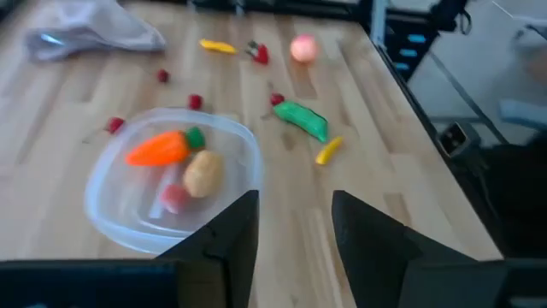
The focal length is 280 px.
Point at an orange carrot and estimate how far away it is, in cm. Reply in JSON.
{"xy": [158, 147], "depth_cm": 31.1}
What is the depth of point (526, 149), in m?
0.45
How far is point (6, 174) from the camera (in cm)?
29.9
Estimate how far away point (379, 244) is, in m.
0.07
